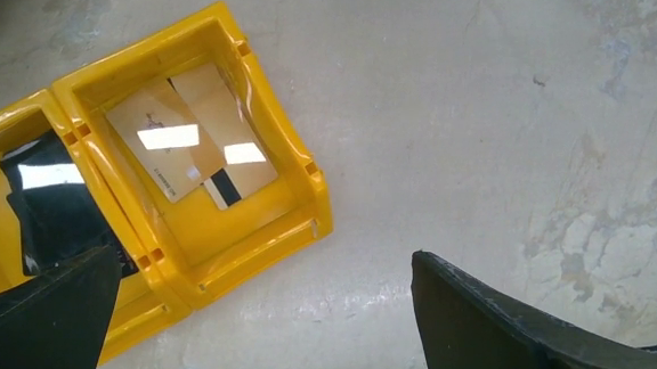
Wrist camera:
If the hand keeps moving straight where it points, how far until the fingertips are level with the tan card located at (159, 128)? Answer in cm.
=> 19.8 cm in the pointing direction.
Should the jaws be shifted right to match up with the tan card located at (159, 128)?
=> No
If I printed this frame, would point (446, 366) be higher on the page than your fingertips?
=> No.
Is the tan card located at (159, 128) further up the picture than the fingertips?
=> Yes.
